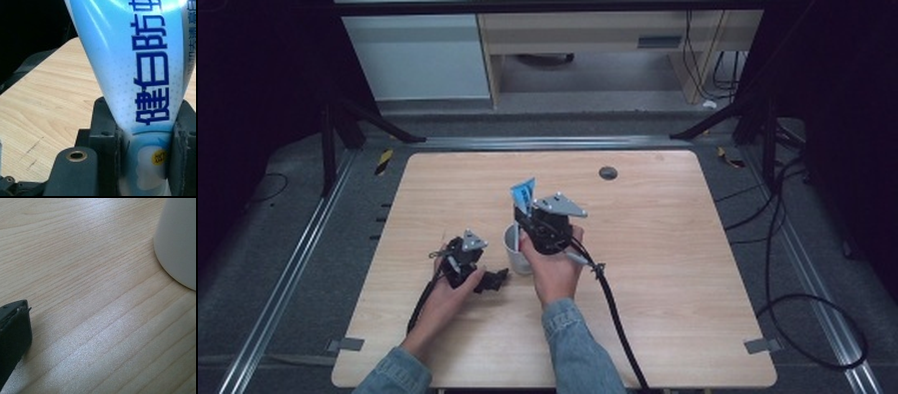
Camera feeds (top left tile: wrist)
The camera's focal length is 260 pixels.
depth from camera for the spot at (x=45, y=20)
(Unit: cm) approx. 166.3 cm
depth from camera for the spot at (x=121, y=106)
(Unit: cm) approx. 7.9 cm
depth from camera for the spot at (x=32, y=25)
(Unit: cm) approx. 159.9 cm
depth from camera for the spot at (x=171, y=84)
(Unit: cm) approx. 7.5 cm
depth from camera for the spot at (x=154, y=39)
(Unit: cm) approx. 7.2 cm
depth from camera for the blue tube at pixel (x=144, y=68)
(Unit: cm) approx. 7.4 cm
